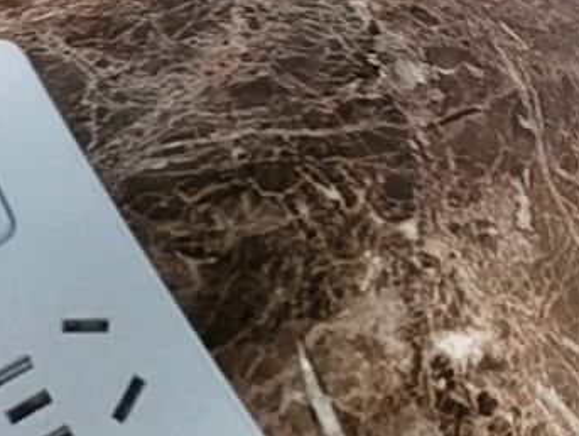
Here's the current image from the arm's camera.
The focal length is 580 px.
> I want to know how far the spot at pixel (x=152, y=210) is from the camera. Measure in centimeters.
About 12.8 centimeters from the camera.
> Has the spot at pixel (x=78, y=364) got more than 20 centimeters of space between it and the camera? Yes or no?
No.
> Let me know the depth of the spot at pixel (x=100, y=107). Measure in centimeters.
Its depth is about 13.7 centimeters.
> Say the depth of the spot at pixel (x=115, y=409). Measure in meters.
The depth is 0.081 meters.
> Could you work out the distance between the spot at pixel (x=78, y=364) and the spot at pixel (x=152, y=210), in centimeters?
Roughly 5.1 centimeters in a straight line.
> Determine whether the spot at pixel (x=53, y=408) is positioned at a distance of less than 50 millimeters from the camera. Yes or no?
No.
